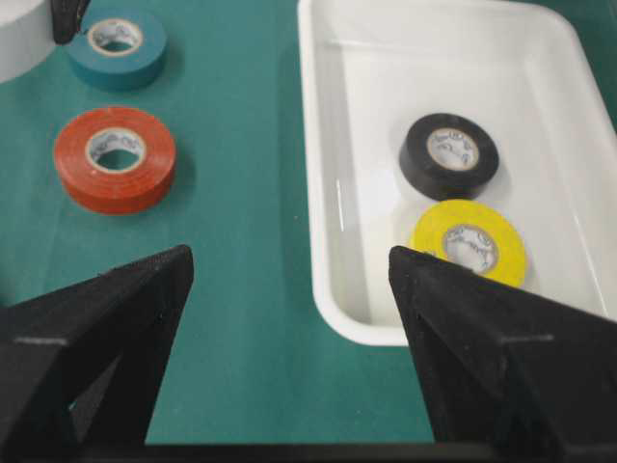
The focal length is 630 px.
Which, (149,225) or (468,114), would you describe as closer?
(149,225)

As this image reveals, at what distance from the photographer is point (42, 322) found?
0.317 ft

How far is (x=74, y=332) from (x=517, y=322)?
6.7cm

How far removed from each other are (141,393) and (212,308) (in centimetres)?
24.4

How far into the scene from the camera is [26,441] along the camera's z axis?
0.08m

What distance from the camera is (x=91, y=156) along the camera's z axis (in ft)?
1.27

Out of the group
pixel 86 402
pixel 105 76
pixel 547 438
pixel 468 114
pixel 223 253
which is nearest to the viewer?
pixel 547 438

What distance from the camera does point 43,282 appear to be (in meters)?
0.36

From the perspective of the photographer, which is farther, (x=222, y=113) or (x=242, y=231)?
(x=222, y=113)

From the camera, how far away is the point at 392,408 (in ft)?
1.15

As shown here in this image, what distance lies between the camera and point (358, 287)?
38.6 centimetres

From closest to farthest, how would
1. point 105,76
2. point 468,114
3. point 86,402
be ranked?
point 86,402 → point 105,76 → point 468,114

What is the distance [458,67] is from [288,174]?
18.3 cm

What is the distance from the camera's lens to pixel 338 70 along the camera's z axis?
47.8cm

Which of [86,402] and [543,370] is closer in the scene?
[543,370]

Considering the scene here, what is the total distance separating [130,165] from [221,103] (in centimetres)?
8.3

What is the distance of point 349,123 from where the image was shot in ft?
1.49

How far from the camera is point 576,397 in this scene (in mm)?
78

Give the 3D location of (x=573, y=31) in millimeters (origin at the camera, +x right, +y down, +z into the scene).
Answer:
(209, -163, 485)

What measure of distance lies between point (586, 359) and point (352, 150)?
0.37 m

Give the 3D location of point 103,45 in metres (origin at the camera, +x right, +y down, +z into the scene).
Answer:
(-0.144, -0.140, 0.449)

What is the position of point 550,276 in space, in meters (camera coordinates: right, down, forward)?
(0.163, 0.023, 0.413)

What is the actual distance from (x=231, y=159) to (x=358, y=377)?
0.17m
